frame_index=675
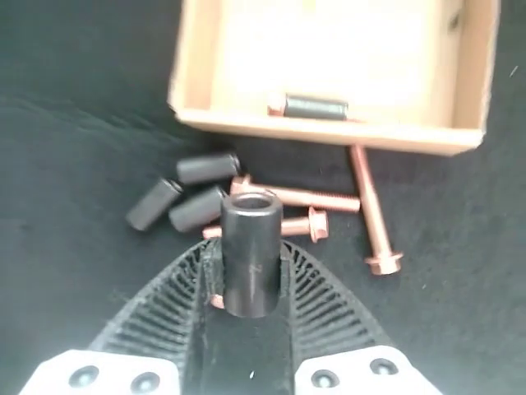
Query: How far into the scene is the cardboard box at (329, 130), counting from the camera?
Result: Around 18.9 centimeters.
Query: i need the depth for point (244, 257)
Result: Roughly 11.6 centimeters.
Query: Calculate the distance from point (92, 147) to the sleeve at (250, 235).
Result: My estimate is 20.3 centimeters.
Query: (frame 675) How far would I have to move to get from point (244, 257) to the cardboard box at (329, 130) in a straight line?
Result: About 9.8 centimeters.
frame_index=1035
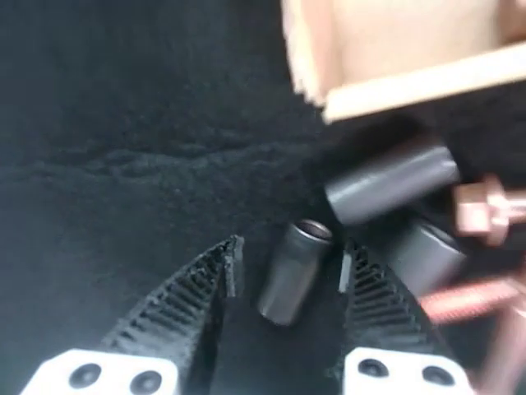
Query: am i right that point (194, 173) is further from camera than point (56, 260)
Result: No.
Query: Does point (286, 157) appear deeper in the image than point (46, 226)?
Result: No.
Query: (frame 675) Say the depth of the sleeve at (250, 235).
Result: I'd say 11.3 centimeters.
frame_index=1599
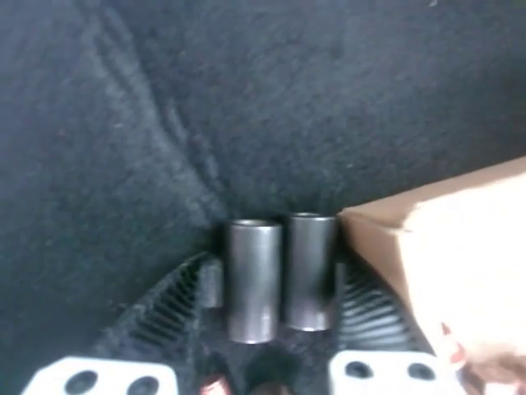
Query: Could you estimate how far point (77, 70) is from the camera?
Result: It's 11.3 centimeters away.
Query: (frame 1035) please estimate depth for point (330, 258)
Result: The camera is 14.8 centimeters from point (330, 258).
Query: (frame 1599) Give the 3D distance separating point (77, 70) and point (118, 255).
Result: Best guess: 5.8 centimeters.
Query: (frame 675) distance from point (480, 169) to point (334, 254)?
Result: 9.7 centimeters
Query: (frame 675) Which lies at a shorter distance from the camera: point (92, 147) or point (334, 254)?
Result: I'd say point (334, 254).
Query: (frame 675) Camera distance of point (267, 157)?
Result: Around 24.3 centimeters.
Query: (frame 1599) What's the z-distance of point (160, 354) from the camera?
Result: Around 8.8 centimeters.
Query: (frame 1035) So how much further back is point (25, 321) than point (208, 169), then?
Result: Around 7.7 centimeters, I think.
